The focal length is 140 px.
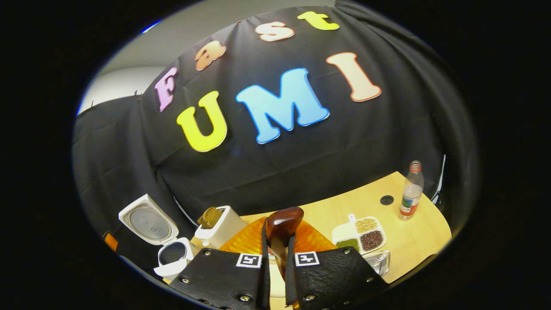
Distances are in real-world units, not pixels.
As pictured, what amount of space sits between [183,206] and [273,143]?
33.94 inches

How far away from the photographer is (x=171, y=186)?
30.37 inches

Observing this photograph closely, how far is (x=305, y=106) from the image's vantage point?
21.75 inches

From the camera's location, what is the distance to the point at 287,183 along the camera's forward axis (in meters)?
0.660

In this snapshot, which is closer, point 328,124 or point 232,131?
point 328,124

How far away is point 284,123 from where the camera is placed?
0.587 meters

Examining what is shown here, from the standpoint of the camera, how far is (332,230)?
0.374m

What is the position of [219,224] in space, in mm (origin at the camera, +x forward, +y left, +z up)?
(418, 207, -272)

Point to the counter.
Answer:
[413, 237]

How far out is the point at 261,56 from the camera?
0.504 m

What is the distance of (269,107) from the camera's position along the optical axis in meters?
0.575

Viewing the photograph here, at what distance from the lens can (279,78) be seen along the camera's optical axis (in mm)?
530

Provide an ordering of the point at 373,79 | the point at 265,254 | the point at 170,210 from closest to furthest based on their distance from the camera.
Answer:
the point at 265,254 < the point at 373,79 < the point at 170,210

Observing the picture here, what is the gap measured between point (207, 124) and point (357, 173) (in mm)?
794

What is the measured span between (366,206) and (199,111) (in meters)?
0.897

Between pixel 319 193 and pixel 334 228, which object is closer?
pixel 334 228

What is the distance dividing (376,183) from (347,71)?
1.912ft

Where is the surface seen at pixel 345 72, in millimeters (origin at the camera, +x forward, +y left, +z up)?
(467, -317, 446)
